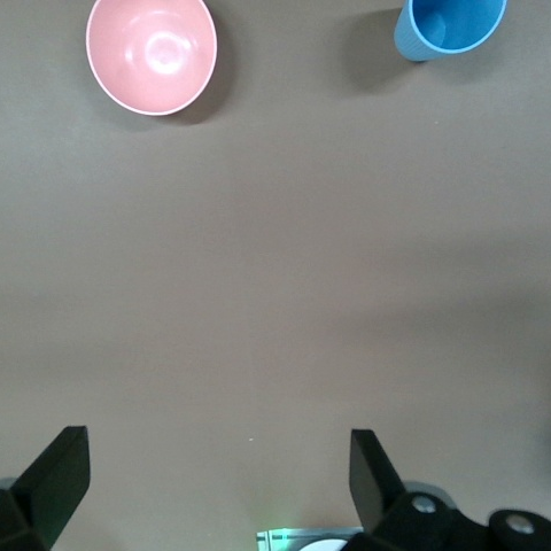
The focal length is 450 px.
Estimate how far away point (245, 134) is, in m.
0.525
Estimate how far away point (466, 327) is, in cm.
57.0
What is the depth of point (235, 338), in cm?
59.2
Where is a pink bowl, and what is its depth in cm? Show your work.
Location: (152, 48)
Edge pixels: (88, 57), (215, 57)
Apparent size = 215 - 88 = 127 px
Real size ~ 13.4 cm
Depth = focal length * real size / apparent size = 450 * 13.4 / 127 = 47.5 cm
